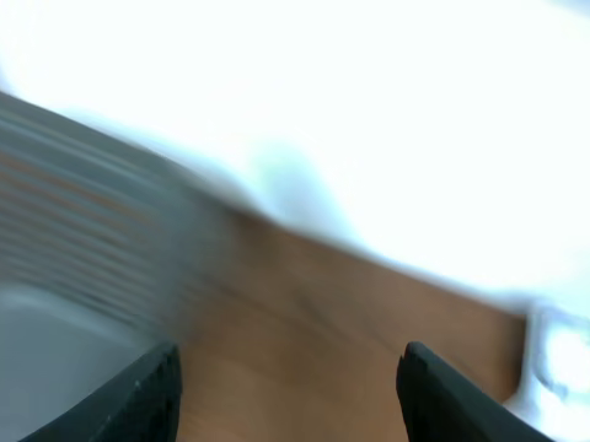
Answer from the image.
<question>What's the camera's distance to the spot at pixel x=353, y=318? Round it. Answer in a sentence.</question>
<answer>It's roughly 50 centimeters from the lens.</answer>
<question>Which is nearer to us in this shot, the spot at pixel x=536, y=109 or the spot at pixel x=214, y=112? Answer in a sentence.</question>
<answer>Pretty sure it's the spot at pixel x=536, y=109.</answer>
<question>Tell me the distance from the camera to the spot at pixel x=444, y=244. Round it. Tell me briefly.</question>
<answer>Roughly 50 centimeters from the viewpoint.</answer>
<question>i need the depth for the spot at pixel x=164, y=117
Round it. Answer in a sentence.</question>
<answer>The spot at pixel x=164, y=117 sits about 49 centimeters away.</answer>
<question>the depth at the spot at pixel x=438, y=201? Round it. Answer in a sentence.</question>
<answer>I'd estimate 46 centimeters.</answer>
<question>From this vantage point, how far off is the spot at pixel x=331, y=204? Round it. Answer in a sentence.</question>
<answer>It's 51 centimeters away.</answer>
